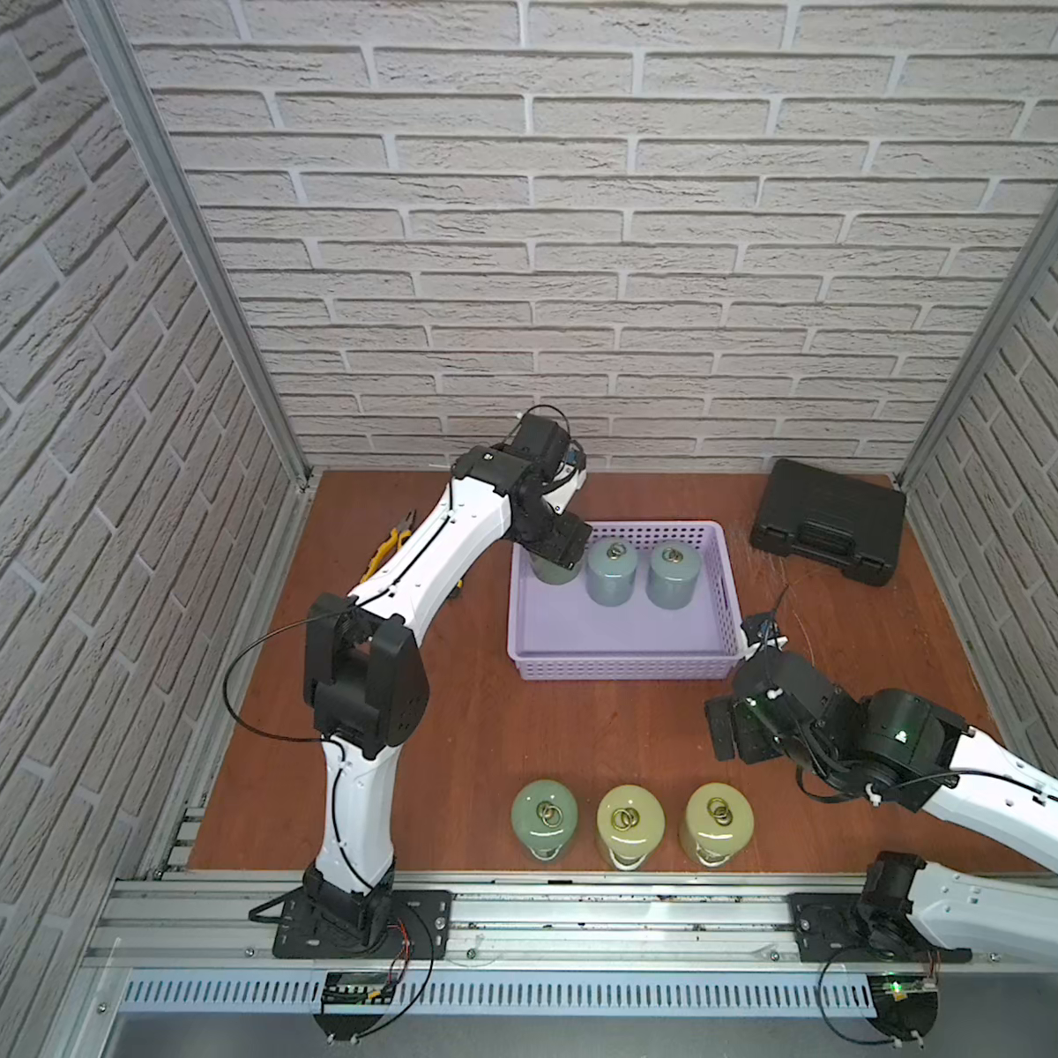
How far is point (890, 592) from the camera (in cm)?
106.6
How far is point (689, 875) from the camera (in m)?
0.802
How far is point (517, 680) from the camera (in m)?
0.949
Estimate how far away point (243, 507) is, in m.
1.074
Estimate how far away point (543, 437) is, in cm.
71.7
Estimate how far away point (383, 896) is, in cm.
66.7
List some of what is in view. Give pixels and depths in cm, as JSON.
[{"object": "black plastic tool case", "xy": [855, 524], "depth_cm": 108.6}]
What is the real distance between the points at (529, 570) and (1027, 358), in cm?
81.0
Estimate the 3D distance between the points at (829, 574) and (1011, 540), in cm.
26.7
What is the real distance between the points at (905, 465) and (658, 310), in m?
0.599
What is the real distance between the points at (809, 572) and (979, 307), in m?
0.488
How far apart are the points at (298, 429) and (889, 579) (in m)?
1.080
